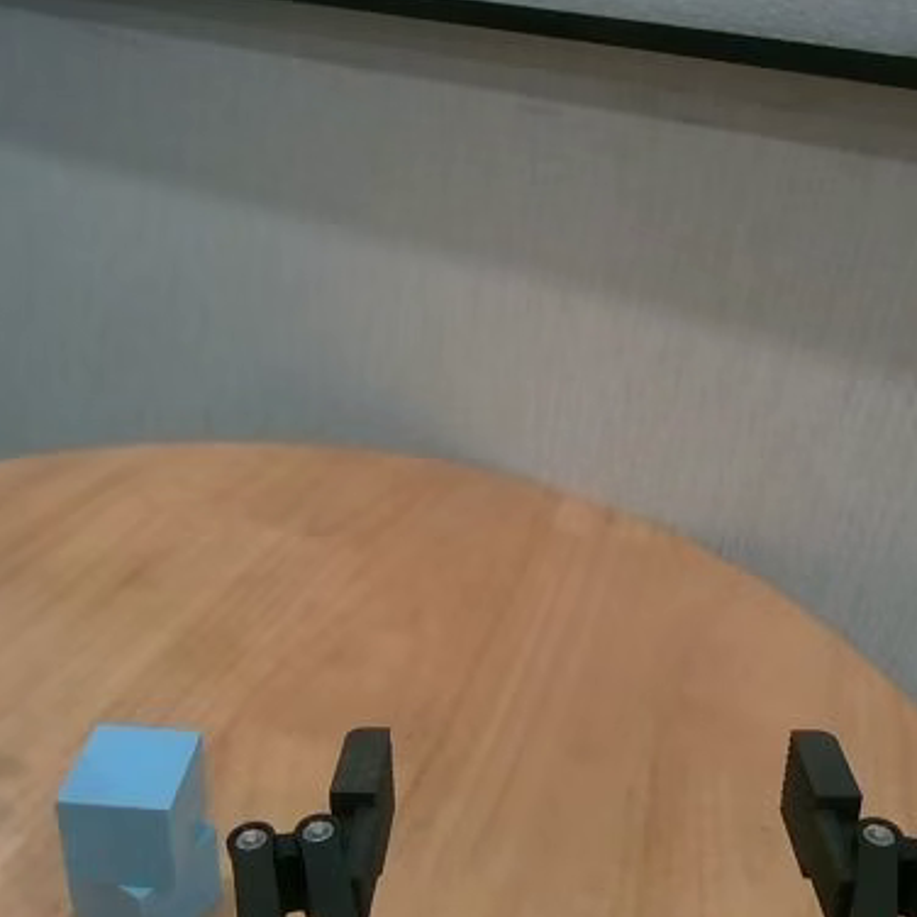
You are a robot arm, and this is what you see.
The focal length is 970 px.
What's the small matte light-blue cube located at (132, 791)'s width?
0.039 m

